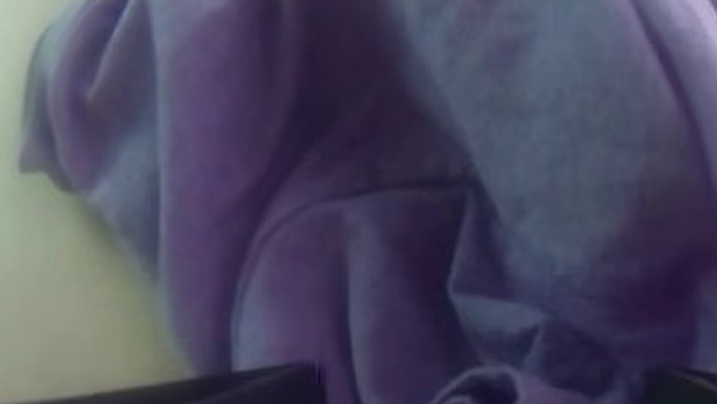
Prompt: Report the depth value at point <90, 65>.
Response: about 16.3 centimetres

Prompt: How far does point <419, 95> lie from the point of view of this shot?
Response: about 14.5 centimetres

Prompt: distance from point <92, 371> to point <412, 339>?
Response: about 10.0 centimetres

